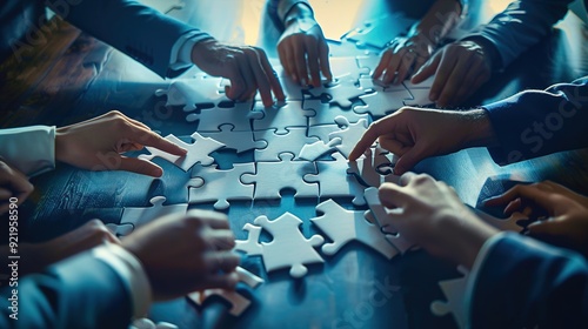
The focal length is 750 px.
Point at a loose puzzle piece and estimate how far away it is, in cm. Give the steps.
Location: (349, 229)
Edge pixels: (316, 212), (398, 252)
Apparent span = sqrt((398 - 316)**2 + (252 - 212)**2) = 91 px
True span ~ 11.5 cm
Distance = focal length * true span / apparent span = 750 * 11.5 / 91 = 94.8 cm
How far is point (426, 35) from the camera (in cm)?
135.4
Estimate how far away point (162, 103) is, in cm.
123.1
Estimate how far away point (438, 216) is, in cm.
86.9
